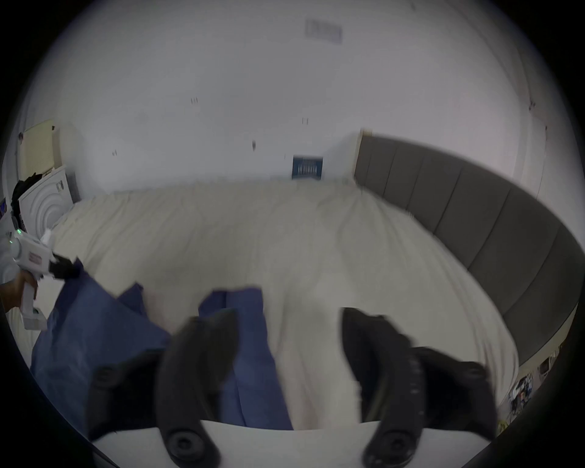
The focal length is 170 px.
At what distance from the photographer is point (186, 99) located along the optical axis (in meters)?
0.622

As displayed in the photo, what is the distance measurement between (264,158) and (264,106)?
0.972 feet

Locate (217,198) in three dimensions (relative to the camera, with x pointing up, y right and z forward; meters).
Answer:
(0.139, -0.289, 0.615)

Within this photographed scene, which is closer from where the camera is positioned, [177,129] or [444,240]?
[444,240]

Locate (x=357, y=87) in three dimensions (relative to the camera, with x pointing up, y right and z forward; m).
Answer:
(0.855, 0.378, 0.723)

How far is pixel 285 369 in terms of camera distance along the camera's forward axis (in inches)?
7.36

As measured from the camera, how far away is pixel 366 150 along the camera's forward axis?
2.562 feet

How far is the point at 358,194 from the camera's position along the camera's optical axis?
694 mm

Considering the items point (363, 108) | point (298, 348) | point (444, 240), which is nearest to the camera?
point (298, 348)

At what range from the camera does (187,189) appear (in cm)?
69.9

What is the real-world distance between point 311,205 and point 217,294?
0.422m

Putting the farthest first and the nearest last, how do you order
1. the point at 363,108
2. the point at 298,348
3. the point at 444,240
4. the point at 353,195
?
the point at 363,108 → the point at 353,195 → the point at 444,240 → the point at 298,348

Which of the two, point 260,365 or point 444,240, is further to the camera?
point 444,240

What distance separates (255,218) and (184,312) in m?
0.315

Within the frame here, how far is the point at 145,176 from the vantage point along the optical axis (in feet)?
2.587

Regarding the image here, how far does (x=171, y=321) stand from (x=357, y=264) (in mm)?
372

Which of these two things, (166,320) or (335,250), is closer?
(166,320)

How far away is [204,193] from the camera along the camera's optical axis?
653 mm

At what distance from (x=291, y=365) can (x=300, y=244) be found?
0.856 feet

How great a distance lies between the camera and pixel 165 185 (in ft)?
2.464

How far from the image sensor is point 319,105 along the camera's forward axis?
0.777m

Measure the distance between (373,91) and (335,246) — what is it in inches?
40.71

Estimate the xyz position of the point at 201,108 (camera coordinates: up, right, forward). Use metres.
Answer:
(0.668, -0.483, 0.678)
